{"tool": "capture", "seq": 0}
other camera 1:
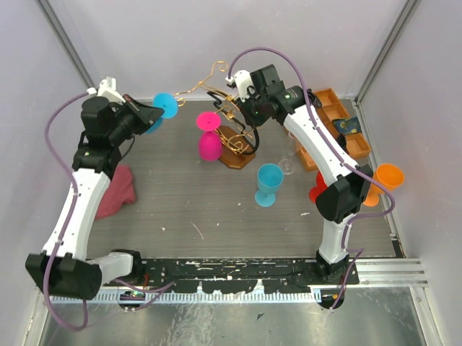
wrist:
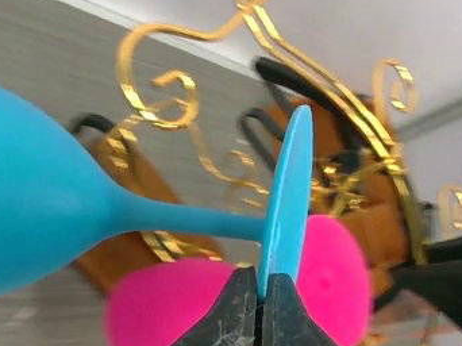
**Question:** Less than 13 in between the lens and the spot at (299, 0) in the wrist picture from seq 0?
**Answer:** no

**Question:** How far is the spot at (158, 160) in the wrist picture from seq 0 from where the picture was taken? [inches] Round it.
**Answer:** around 23 in

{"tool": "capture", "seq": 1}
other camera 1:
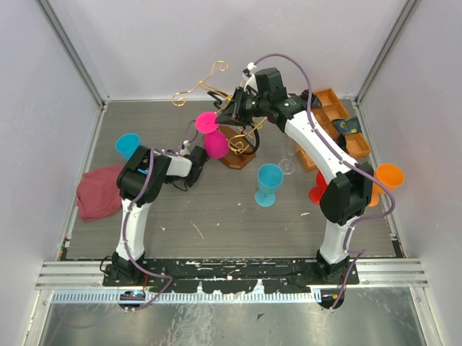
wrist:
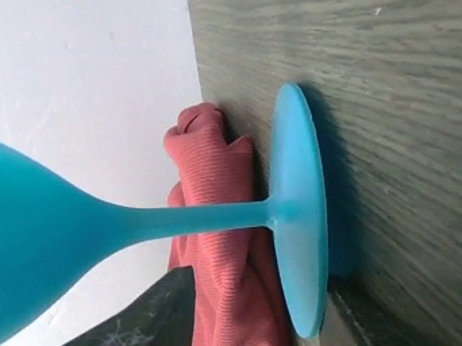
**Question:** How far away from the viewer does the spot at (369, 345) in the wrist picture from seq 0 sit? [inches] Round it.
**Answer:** around 27 in

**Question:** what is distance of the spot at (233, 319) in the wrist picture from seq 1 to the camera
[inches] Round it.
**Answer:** around 8 in

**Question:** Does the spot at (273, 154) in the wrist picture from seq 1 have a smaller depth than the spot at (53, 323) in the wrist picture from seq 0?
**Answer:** yes

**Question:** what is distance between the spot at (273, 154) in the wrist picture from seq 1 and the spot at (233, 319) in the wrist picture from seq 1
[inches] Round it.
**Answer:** around 3 in

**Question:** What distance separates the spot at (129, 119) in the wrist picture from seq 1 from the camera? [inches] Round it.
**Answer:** around 17 in

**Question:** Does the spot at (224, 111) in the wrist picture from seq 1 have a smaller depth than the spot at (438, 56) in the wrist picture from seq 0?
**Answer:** yes

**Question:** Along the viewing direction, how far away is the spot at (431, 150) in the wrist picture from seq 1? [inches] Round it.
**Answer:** around 3 in

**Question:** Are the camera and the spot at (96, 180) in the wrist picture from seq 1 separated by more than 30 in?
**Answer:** no

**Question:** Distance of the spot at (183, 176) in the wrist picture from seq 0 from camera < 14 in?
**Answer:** no

